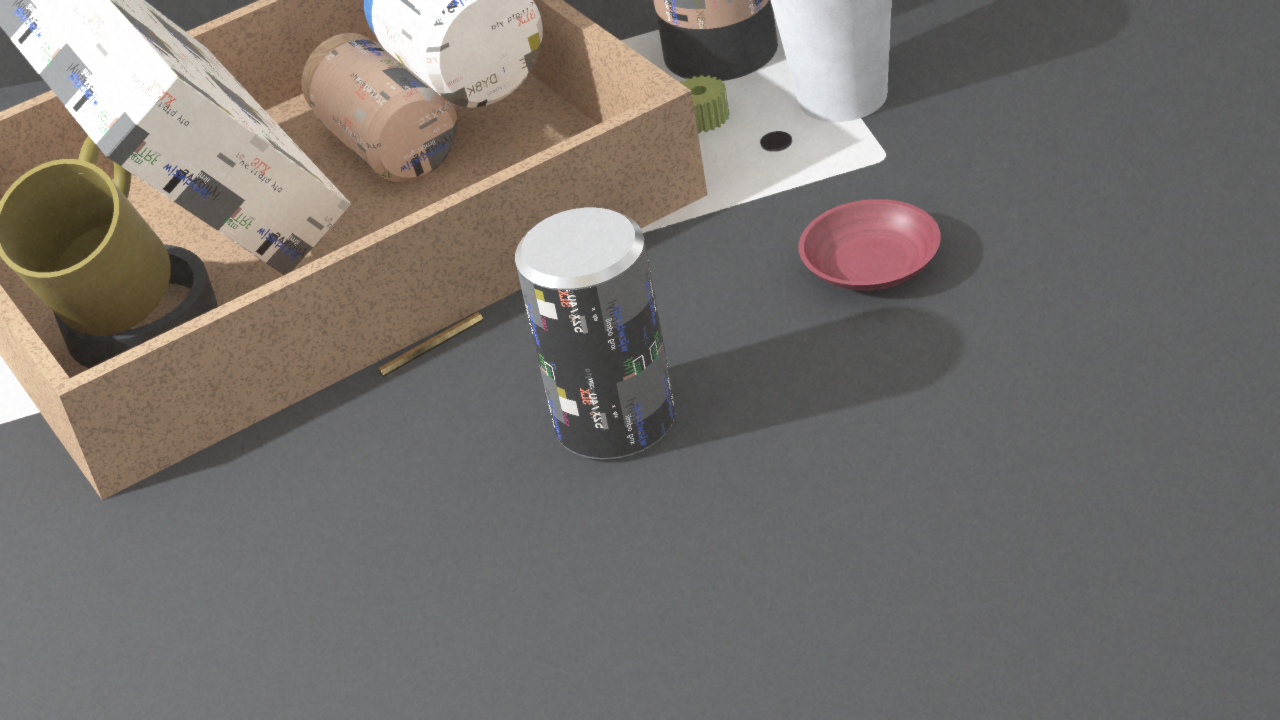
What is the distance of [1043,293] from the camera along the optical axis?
1.227 meters

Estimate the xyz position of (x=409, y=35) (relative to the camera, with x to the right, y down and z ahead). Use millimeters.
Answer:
(-139, -196, 1346)

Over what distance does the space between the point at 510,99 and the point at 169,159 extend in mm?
313

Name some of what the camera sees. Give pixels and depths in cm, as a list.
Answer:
- jar [378, 107]: 136.0 cm
- can [596, 332]: 111.5 cm

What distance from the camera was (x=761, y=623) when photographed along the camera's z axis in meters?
1.067

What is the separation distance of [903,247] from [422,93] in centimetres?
31.6

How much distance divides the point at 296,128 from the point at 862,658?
615 mm

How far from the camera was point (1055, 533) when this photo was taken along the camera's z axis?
1084 millimetres

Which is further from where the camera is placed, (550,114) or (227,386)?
(550,114)

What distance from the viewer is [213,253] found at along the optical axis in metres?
1.372

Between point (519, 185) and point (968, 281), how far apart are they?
0.258 metres

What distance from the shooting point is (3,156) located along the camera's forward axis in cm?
140.4

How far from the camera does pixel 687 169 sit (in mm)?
1327

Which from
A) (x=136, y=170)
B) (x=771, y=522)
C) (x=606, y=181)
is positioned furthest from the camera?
(x=606, y=181)

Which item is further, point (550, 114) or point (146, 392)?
point (550, 114)

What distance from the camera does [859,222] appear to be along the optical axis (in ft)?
4.222

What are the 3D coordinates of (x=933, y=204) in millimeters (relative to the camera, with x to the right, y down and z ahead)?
(172, -91, 1305)

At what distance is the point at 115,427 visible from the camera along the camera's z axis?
119.3cm
